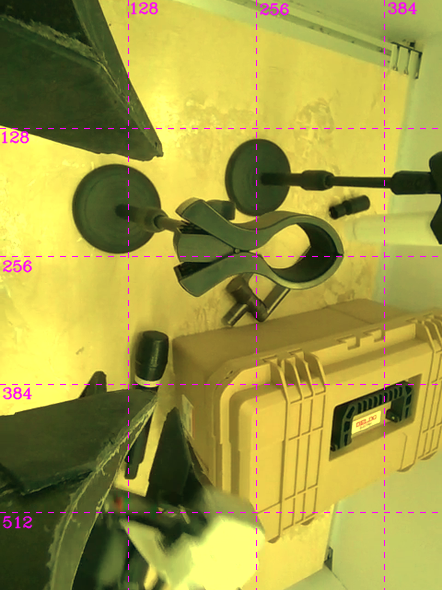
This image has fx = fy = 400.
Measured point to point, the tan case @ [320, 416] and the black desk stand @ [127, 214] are 32.2 cm apart.
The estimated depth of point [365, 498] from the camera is 87.5 cm.
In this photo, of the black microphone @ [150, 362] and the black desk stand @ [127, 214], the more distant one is the black microphone.
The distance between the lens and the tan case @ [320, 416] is 46.0 cm.
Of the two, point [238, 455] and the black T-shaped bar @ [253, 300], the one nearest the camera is point [238, 455].
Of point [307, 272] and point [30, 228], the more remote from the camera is point [30, 228].
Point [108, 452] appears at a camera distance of 9.4 cm.
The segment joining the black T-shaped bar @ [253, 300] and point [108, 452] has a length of 52.4 cm.
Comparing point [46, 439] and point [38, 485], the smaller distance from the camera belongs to point [38, 485].
